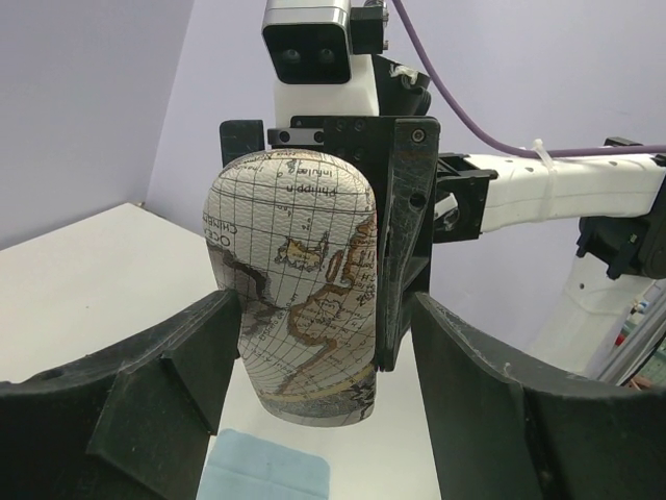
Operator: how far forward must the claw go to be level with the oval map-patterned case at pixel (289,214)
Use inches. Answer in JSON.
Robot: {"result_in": 0.4}
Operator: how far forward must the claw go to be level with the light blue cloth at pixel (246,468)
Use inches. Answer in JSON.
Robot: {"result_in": 0.5}
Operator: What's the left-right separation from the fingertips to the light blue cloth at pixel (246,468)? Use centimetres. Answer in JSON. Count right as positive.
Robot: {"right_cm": -9.4}
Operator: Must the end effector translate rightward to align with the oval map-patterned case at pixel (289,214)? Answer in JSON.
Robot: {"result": false}
